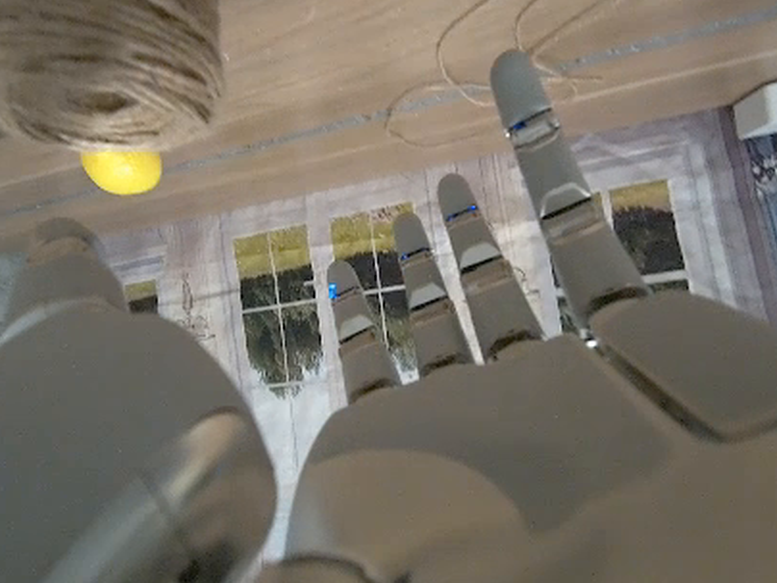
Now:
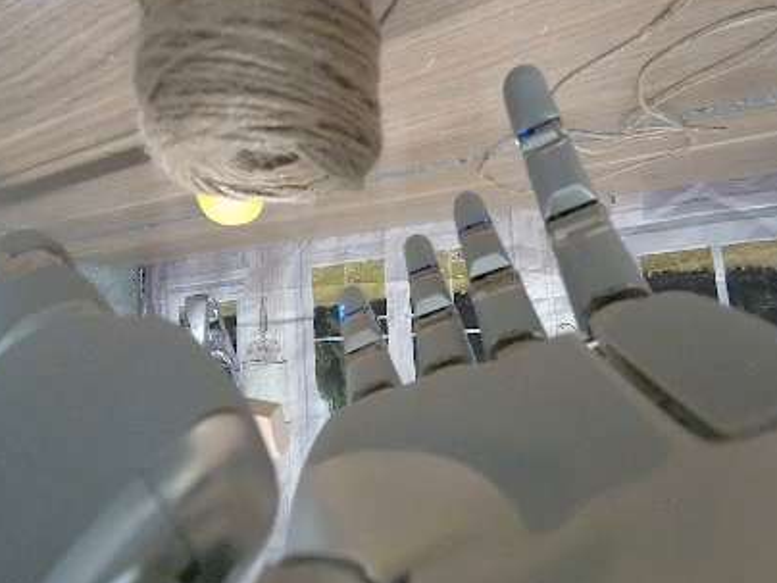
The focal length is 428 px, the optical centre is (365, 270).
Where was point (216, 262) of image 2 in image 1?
[129, 241]
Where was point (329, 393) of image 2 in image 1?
[262, 363]
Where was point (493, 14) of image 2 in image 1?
out of view
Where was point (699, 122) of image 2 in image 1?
[576, 72]
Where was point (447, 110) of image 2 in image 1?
[340, 64]
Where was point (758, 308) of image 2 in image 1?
[639, 243]
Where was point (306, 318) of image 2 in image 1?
[232, 291]
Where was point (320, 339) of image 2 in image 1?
[248, 311]
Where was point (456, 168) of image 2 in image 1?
[363, 125]
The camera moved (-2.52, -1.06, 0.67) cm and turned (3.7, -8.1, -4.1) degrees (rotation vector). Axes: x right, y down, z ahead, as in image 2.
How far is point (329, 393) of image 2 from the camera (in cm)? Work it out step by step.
Match in image 1: (262, 363)
Lens distortion: small, but non-square pixels can throw off triangulation
Depth ≈ 78.3 cm
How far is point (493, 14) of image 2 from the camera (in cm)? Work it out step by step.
Match in image 1: out of view, so can't triangulate
Depth ≈ 22.6 cm
